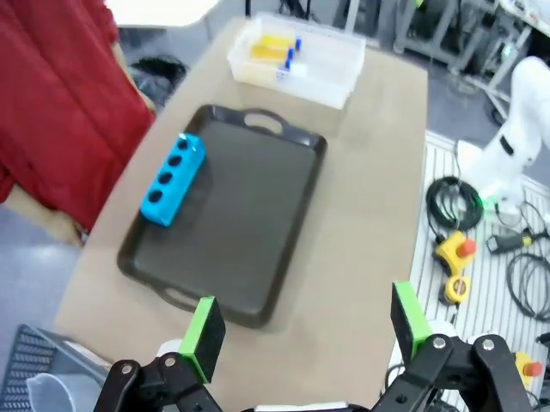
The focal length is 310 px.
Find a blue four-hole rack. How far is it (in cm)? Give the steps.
Position in the image: (173, 179)
Edge pixels: (151, 222), (196, 135)
Span in the image = √((196 - 151)² + (222 - 135)²) = 98 px
Physical span ≈ 17.9 cm
Distance = focal length × physical span / span in the image = 310 × 17.9 / 98 = 56.6 cm
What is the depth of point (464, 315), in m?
0.635
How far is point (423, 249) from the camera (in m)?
0.700
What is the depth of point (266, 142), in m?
0.632
